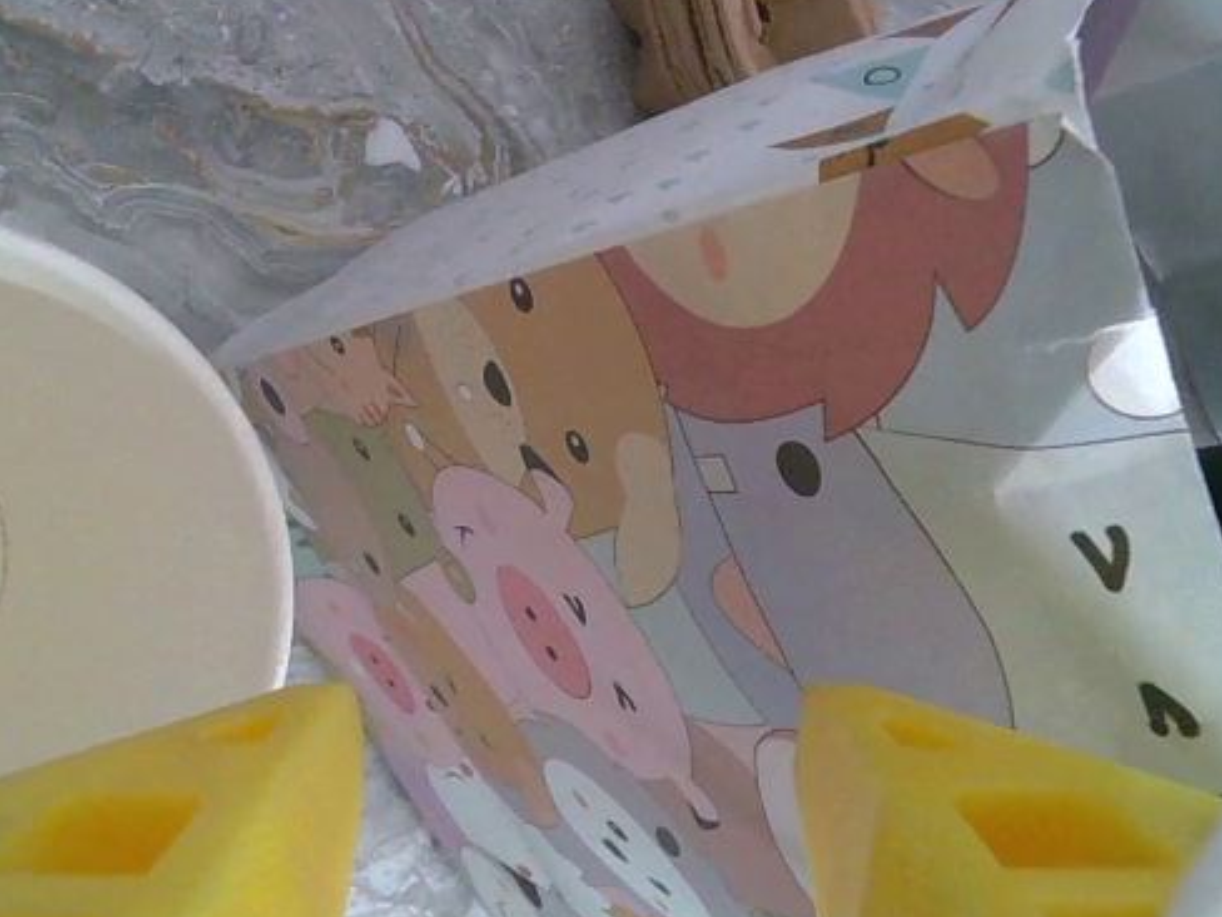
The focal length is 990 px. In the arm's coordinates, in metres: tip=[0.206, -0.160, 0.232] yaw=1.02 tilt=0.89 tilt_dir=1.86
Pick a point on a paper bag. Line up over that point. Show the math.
Paper bag: at (780, 392)
Spot straight below the gripper: (58, 604)
Error right in the picture ≈ 0.030 m
Error up in the picture ≈ 0.036 m
Picture right, in the arm's axes = (cos(yaw), sin(yaw)) = (cos(1.02), sin(1.02)) = (0.523, 0.852)
Picture up, in the arm's axes = (-sin(yaw), cos(yaw)) = (-0.852, 0.523)
Move = error right · picture right + error up · picture up = 0.030 · (0.523, 0.852) + 0.036 · (-0.852, 0.523) = (-0.015, 0.044) m
Target = tip + move = (0.206, -0.160) + (-0.015, 0.044) = (0.191, -0.116) m
Distance to move = √((-0.015)² + 0.044²) = 0.046 m
Lined up before moving (within 0.02 m)? 0.046 ≥ 0.02, so no
